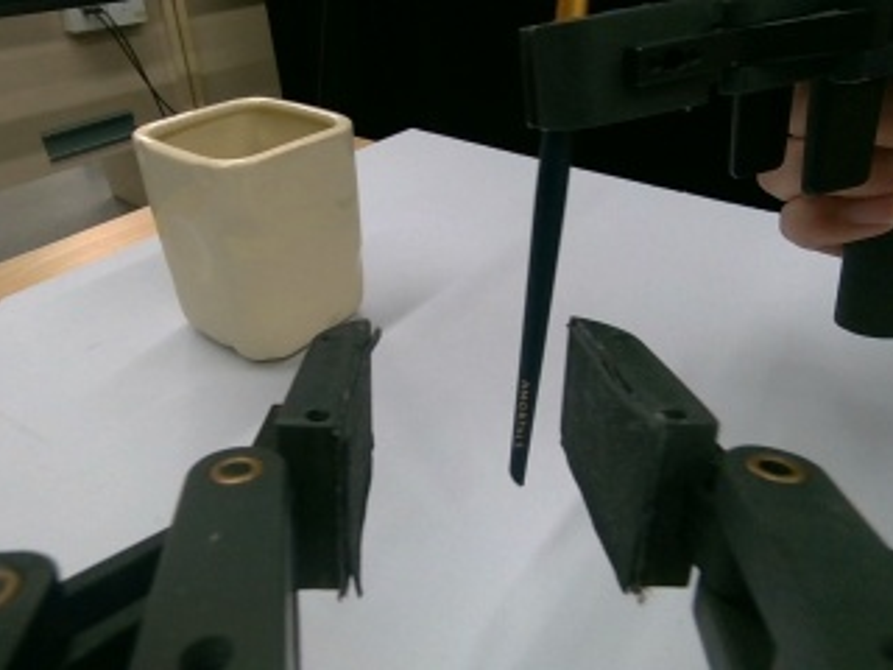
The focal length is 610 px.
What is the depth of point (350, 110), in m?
1.296
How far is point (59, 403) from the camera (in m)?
0.289
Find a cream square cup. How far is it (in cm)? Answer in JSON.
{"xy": [249, 174], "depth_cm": 24.6}
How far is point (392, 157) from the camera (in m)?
0.547
